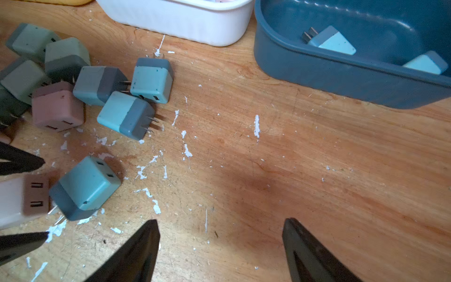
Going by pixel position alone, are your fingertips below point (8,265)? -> no
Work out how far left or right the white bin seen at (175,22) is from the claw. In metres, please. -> 0.060 left
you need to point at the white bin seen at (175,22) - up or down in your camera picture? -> up
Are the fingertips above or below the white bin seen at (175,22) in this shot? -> below
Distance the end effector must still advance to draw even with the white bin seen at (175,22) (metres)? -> 0.183
